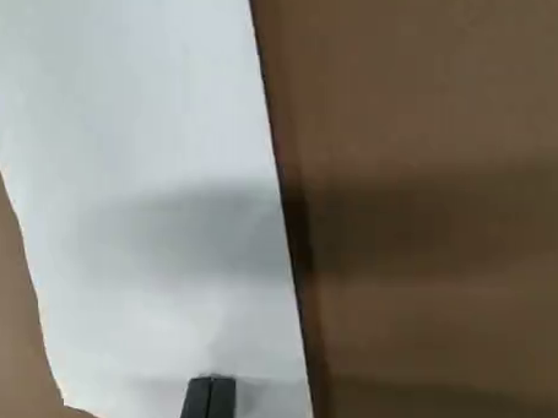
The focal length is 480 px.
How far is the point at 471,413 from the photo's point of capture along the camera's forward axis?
12.9 cm

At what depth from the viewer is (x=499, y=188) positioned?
0.119 m

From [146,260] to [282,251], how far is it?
0.172 feet

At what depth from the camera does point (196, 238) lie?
0.506ft

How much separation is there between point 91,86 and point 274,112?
0.069 metres

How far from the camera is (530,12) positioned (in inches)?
4.42

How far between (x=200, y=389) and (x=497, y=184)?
98 mm

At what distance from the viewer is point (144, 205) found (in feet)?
0.528

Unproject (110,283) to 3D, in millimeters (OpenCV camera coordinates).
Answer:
(-64, 29, 176)

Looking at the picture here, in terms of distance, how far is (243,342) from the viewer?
15.3 cm

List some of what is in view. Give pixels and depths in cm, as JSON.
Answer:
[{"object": "sheet", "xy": [144, 182], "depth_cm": 15.9}]

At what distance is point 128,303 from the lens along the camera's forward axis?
0.568 ft

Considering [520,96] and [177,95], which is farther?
[177,95]

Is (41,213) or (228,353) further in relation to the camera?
(41,213)

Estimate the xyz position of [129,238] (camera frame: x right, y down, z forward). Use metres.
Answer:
(-0.054, 0.011, 0.167)

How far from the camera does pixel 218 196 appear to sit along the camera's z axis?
149 millimetres

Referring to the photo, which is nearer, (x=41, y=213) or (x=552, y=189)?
(x=552, y=189)

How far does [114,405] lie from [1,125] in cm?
12.7
